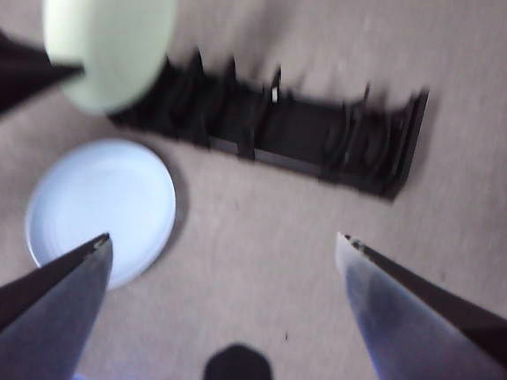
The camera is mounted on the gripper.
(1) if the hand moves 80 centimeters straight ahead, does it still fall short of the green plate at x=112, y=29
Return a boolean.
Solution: false
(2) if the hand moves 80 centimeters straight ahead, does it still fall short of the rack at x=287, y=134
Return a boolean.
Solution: false
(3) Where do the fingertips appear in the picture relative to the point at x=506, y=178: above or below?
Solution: below
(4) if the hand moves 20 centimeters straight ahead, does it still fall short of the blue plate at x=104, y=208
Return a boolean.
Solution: true
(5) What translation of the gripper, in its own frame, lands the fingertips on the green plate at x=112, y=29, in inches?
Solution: 4.8 inches left, 2.2 inches up, 12.3 inches forward
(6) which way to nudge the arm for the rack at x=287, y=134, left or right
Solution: right
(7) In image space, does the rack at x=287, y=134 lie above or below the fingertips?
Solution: above
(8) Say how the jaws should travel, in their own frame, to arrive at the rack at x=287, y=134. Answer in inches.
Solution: 3.0 inches right, 3.1 inches down, 15.6 inches forward
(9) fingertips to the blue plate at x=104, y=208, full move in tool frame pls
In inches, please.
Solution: 6.8 inches left, 6.8 inches down, 14.4 inches forward
